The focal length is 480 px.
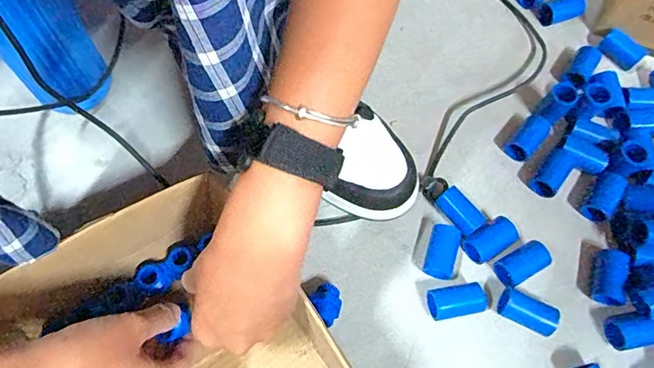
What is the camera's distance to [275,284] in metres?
0.279

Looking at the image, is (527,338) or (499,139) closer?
(527,338)

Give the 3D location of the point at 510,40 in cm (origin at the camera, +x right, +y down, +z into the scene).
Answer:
(21.4, -16.7, 55.5)

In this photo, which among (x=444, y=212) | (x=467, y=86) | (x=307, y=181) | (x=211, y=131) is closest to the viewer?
(x=307, y=181)

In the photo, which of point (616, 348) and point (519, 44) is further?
point (519, 44)

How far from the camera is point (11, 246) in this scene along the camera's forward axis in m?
0.289

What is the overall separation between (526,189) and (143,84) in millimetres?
407

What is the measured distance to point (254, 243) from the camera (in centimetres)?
26.3

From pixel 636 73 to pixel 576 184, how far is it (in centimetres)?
17.0

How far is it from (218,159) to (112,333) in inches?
5.14

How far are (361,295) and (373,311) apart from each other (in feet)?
0.058

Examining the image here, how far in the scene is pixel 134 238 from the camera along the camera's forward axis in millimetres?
378

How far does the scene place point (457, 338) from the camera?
1.381 feet

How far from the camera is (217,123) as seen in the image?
292mm

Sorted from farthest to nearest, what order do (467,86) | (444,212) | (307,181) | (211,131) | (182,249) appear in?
1. (467,86)
2. (444,212)
3. (182,249)
4. (211,131)
5. (307,181)

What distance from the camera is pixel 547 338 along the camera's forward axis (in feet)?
1.379

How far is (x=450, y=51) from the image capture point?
0.549 meters

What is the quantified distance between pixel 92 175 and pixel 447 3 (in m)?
0.443

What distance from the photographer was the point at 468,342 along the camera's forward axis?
420mm

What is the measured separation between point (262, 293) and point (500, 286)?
254 millimetres

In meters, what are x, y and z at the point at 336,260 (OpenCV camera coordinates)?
(0.008, 0.070, 0.438)

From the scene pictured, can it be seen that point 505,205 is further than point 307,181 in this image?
Yes

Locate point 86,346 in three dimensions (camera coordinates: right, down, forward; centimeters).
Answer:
(-14.3, 9.7, 28.2)
